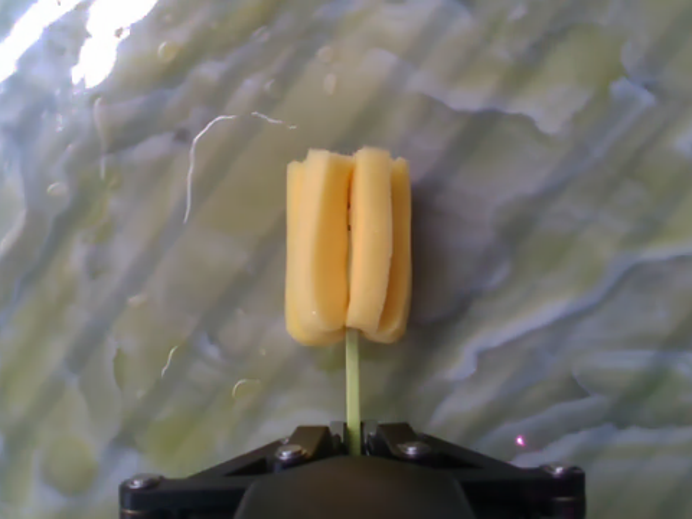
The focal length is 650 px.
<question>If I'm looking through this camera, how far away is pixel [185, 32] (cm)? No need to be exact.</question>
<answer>28 centimeters or so.</answer>
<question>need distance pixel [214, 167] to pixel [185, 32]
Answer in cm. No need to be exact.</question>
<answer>Straight line: 6 centimeters.</answer>
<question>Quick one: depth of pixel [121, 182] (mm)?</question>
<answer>I'd estimate 291 millimeters.</answer>
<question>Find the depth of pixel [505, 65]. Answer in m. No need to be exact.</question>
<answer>About 0.27 meters from the camera.</answer>
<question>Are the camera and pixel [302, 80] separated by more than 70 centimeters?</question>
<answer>no</answer>
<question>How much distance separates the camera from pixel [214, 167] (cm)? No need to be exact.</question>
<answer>29 centimeters or so.</answer>
